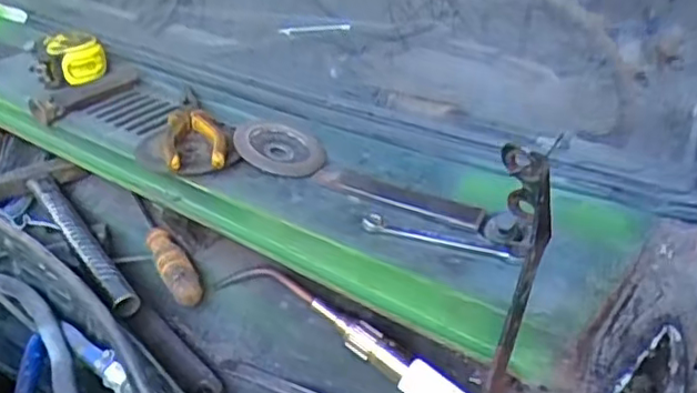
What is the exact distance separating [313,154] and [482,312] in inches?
8.70

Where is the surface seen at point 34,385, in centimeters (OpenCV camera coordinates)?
(-30.5, 18.4, 66.1)

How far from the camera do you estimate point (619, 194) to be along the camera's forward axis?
573mm

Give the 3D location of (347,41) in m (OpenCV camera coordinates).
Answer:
(-0.001, -0.156, 0.687)

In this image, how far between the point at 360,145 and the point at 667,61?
0.307 meters

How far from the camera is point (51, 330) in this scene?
605mm

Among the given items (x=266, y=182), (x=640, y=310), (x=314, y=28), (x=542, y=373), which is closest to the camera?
(x=542, y=373)

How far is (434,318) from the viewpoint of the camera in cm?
49.5

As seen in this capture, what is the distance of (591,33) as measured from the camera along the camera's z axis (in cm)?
72.7

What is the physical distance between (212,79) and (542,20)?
13.28 inches

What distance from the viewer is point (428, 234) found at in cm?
52.9

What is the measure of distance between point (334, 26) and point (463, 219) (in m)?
0.279

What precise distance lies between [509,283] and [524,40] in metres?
0.318

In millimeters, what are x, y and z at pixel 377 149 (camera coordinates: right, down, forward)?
(27, -43, 621)

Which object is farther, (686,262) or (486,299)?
(686,262)

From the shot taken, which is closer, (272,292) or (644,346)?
(644,346)

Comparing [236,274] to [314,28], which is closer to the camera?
[236,274]

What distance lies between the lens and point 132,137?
63.1 centimetres

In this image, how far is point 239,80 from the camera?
2.272ft

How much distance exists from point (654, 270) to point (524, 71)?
0.969 ft

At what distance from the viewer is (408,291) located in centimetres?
49.6

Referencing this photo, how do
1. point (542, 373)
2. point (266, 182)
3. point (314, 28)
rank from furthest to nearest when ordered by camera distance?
1. point (314, 28)
2. point (266, 182)
3. point (542, 373)

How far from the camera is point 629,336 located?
1.636 feet
